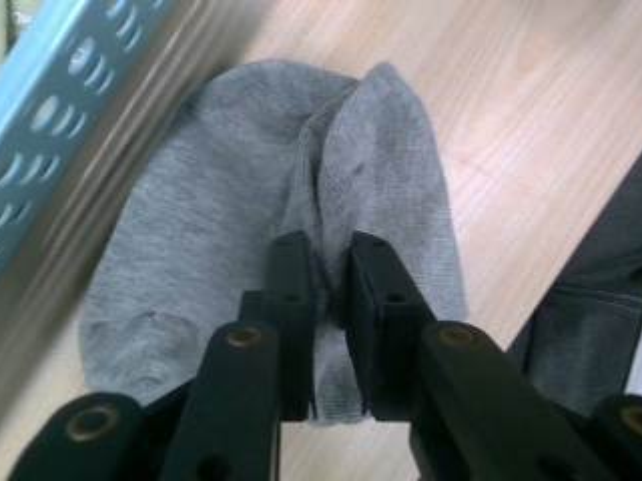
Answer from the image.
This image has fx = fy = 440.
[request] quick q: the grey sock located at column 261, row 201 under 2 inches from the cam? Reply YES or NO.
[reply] NO
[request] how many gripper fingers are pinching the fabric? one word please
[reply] two
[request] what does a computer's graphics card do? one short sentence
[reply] it processes images and video so they can be shown on a screen.
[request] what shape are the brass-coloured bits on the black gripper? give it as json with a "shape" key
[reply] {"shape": "round"}
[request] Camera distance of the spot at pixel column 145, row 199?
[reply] 4.5 inches
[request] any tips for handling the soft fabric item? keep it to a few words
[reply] pinch a fold and lift gently
